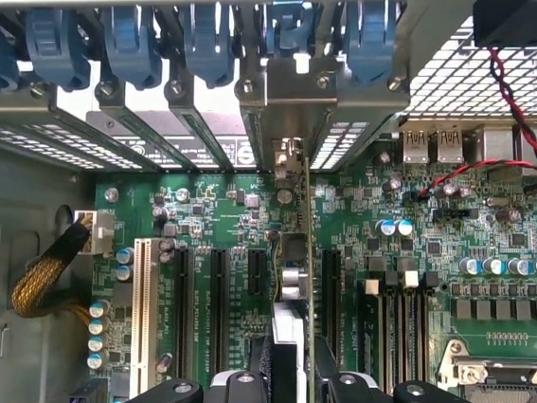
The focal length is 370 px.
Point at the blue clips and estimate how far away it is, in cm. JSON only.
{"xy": [137, 42], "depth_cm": 9.1}
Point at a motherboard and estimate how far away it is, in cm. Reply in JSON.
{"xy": [430, 242], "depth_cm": 20.6}
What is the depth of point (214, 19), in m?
0.09
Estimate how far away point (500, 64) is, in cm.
9.5
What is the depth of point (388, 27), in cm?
8.8
